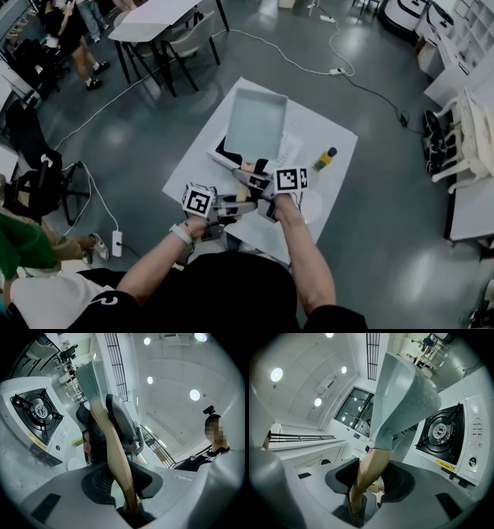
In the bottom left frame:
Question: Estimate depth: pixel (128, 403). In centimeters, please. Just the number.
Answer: 434

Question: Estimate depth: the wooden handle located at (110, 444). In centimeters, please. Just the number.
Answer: 8

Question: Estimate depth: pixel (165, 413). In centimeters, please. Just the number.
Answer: 382

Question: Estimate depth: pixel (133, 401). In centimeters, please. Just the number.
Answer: 499

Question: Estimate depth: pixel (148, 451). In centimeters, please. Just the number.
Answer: 313

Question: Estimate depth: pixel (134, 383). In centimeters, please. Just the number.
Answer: 371

